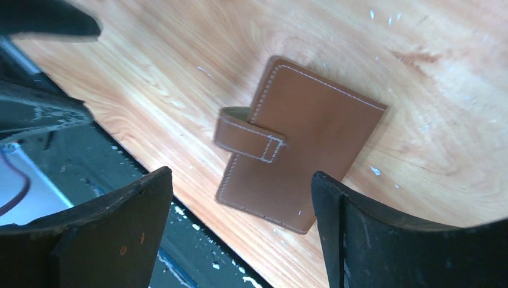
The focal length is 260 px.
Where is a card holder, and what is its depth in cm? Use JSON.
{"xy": [301, 133], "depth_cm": 15.8}
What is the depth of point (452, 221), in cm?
15.7
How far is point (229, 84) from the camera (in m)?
0.197
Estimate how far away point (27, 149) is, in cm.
33.1
